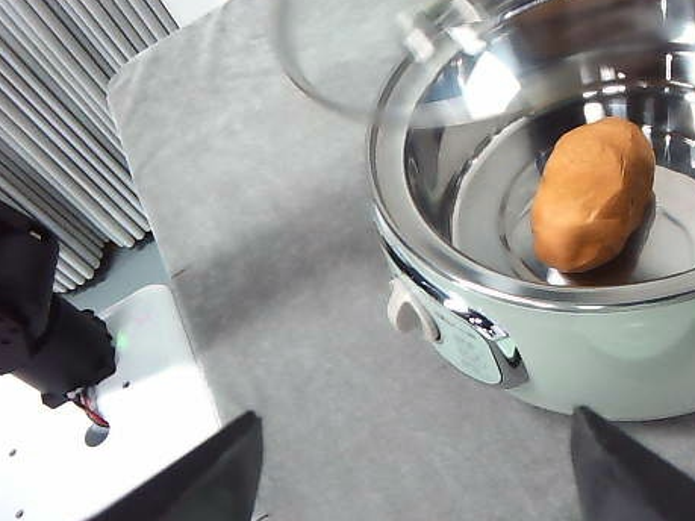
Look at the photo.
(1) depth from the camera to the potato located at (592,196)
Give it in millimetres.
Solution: It's roughly 333 mm from the lens.
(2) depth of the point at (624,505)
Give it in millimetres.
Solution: It's roughly 94 mm from the lens.
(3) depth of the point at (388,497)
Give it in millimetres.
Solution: It's roughly 392 mm from the lens.
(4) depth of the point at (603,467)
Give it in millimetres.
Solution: It's roughly 101 mm from the lens.
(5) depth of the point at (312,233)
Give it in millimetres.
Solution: It's roughly 531 mm from the lens.
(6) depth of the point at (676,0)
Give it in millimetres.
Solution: It's roughly 360 mm from the lens.
